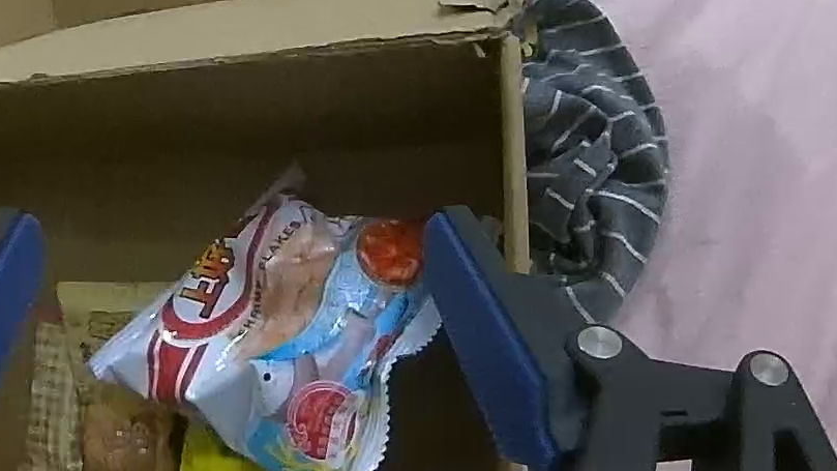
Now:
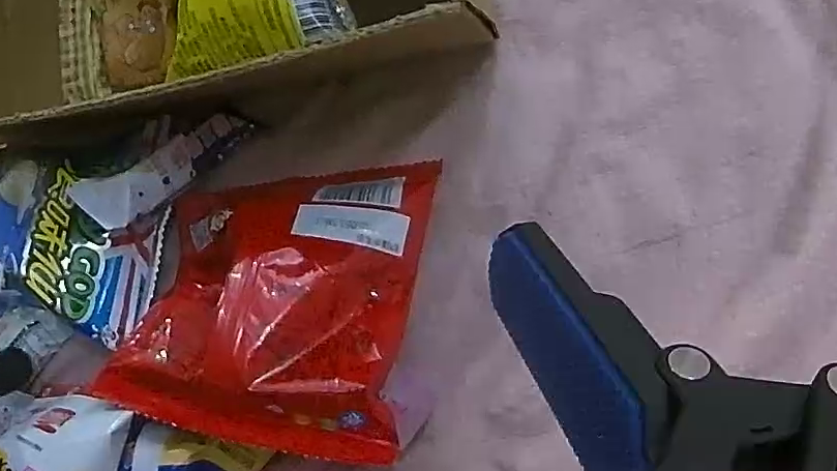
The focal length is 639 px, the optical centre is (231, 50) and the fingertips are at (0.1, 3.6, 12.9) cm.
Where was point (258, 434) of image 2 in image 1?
out of view
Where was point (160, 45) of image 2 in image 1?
[149, 469]
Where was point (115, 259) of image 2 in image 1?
out of view
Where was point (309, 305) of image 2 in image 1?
out of view
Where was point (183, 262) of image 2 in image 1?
out of view
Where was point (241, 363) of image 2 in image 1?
out of view
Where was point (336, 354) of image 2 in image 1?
out of view
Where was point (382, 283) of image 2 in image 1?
out of view
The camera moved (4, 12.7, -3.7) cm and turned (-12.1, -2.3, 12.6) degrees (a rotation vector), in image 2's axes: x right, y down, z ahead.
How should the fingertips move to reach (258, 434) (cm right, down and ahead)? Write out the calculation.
Same point in image 1: out of view, so can't triangulate
Depth by eye ≈ 17.2 cm
Right of the camera ≈ 0.8 cm
Down from the camera ≈ 11.9 cm
From the fingertips = (right, down, depth) - fingertips = (0.8, 11.9, 17.2) - (0.1, 3.6, 12.9) = (0.7, 8.3, 4.3) cm
Between the fingers? no
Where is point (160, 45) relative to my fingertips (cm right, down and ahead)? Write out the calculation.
Same point in image 1: (149, 469)
Lens distortion: too large to triangulate
Depth by eye ≈ 28.9 cm
Right of the camera = (x - centre x) × depth / focal length = (160 - 231) × 28.9 / 639 = -3.2 cm
Down from the camera = (y - centre y) × depth / focal length = (45 - 50) × 28.9 / 639 = -0.2 cm
From the fingertips = (right, down, depth) - fingertips = (-3.2, -0.2, 28.9) - (0.1, 3.6, 12.9) = (-3.3, -3.8, 16.0) cm
Between the fingers? no
